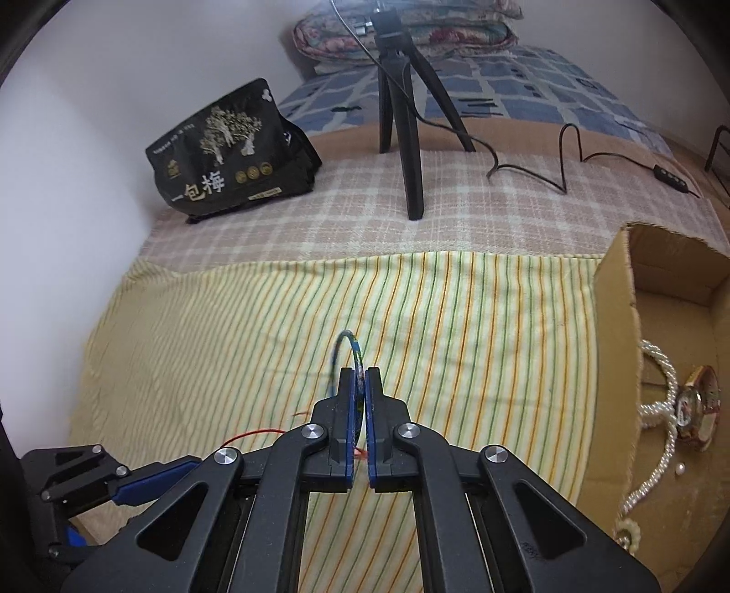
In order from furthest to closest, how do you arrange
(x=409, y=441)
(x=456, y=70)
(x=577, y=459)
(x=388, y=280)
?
(x=456, y=70) → (x=388, y=280) → (x=577, y=459) → (x=409, y=441)

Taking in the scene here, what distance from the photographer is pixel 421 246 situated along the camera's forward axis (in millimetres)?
222

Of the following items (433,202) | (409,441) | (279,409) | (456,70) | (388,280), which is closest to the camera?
(409,441)

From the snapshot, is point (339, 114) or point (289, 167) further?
point (339, 114)

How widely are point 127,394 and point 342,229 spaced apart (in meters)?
0.317

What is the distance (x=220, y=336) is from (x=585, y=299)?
1.007 ft

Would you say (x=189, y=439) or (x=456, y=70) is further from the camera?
(x=456, y=70)

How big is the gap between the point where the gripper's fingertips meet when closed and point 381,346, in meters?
0.063

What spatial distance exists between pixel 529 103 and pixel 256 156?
477mm

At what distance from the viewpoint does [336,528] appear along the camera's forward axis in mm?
135

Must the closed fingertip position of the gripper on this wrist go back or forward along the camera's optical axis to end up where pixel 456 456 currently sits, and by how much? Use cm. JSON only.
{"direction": "back", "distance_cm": 5.9}

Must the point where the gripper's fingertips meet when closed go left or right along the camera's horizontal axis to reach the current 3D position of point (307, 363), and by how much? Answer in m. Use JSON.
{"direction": "left", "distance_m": 0.038}

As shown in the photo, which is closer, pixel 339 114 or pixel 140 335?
pixel 140 335

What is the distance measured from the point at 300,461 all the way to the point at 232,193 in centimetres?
34.2

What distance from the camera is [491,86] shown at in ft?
1.352

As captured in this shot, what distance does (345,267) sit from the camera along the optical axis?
23.3 centimetres

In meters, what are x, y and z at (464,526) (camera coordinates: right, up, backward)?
(0.022, -0.047, -0.042)

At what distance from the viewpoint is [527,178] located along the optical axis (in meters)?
0.231

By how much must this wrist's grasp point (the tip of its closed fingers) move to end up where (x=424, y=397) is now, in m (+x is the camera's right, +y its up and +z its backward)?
(0.040, -0.022, -0.035)

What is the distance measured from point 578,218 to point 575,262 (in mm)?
62

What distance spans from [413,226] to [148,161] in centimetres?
52.2

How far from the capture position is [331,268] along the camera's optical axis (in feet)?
0.776

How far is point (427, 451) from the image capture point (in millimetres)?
69

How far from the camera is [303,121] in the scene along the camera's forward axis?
49.7 cm

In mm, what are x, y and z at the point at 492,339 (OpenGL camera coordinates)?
(87, -23, -169)

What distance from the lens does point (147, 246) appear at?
1.296 feet

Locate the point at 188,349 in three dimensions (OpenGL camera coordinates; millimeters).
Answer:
(-171, -46, -243)
